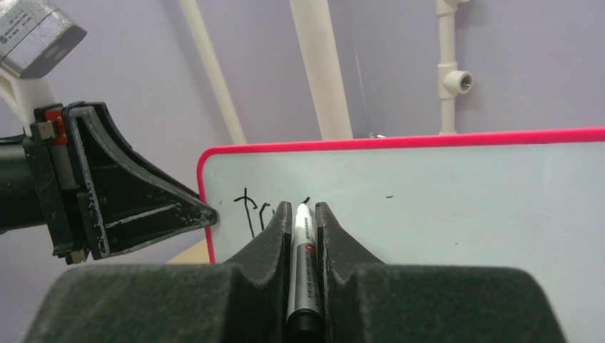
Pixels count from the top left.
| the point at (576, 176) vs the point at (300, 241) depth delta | 2.6 centimeters |
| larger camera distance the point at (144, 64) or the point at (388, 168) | the point at (144, 64) |
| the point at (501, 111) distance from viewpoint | 54.4 centimeters |
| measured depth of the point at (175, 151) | 57.9 centimeters |
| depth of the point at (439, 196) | 17.0 centimeters |
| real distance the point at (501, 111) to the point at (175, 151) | 59.5 centimeters |
